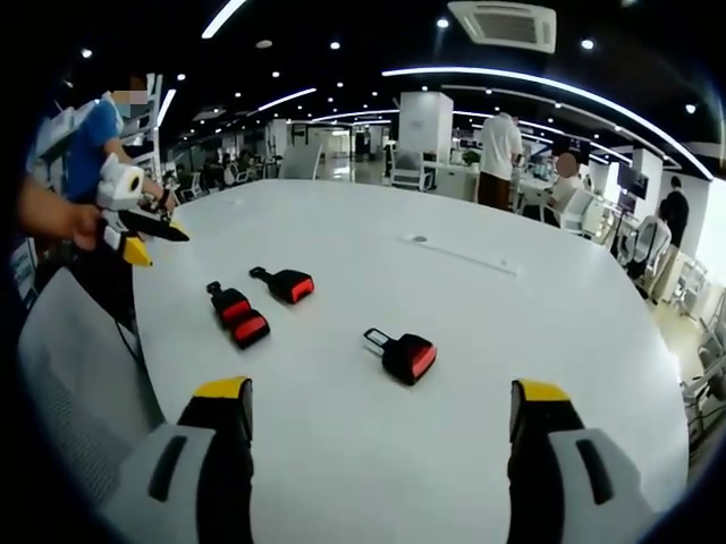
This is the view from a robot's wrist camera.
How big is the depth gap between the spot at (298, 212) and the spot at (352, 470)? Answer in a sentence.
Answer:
Depth-wise, the spot at (298, 212) exceeds the spot at (352, 470) by 0.633 metres.
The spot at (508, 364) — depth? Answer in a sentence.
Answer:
The distance between the lens and the spot at (508, 364) is 0.255 metres.
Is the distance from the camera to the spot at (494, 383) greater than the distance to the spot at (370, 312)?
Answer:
no
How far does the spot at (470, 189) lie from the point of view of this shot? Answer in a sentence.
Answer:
The spot at (470, 189) has a depth from the camera of 2.883 metres.
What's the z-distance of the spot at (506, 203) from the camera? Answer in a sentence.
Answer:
The spot at (506, 203) appears at a camera distance of 2.320 metres.
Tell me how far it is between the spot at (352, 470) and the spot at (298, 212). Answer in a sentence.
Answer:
The 3D distance between the spot at (352, 470) and the spot at (298, 212) comes to 0.784 metres.
